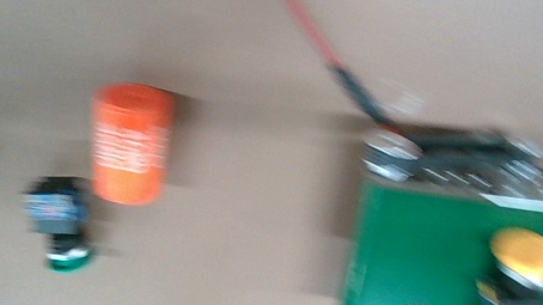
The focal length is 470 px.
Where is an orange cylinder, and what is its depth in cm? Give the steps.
Pixel: (132, 142)
Edge pixels: (133, 84), (133, 205)
Apparent size = 205 − 84 = 121 px
True size ≈ 9.0 cm
Depth = focal length × true size / apparent size = 470 × 9.0 / 121 = 35.0 cm
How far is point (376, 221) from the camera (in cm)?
31.5
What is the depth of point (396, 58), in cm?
33.0
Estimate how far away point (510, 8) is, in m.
0.311
